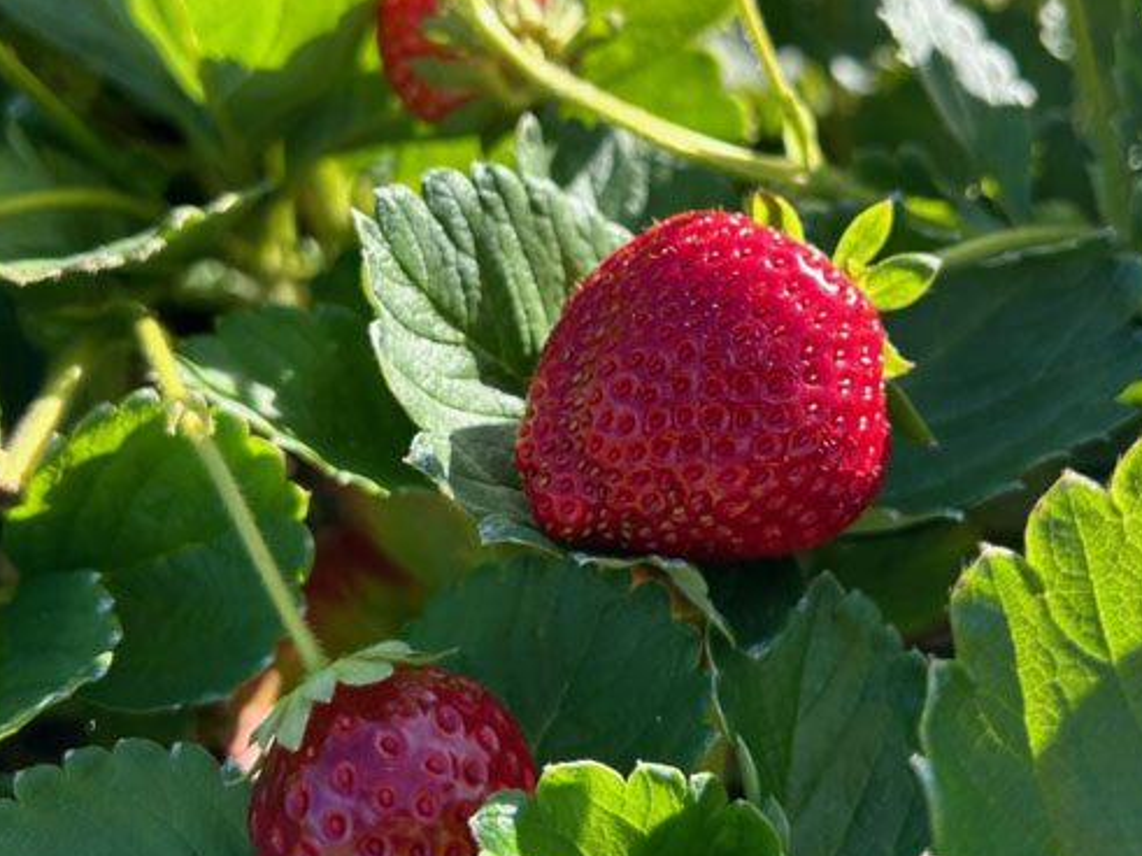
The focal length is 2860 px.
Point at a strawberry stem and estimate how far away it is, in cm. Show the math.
Pixel: (224, 489)
Edges: (140, 317), (317, 666)
Apparent span = √((317 − 140)² + (666 − 317)²) = 391 px
Actual span ≈ 4.0 cm
Depth = focal length × actual span / apparent span = 2860 × 4.0 / 391 = 29.3 cm
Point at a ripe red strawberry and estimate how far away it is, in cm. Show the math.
Pixel: (705, 398)
Edges: (524, 482), (878, 319)
Apparent span = √((878 − 524)² + (482 − 319)²) = 390 px
Actual span ≈ 4.0 cm
Depth = focal length × actual span / apparent span = 2860 × 4.0 / 390 = 29.3 cm
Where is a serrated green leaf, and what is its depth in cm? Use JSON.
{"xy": [838, 757], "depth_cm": 28.1}
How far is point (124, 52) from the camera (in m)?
0.34
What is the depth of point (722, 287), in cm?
29.2
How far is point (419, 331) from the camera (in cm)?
30.2
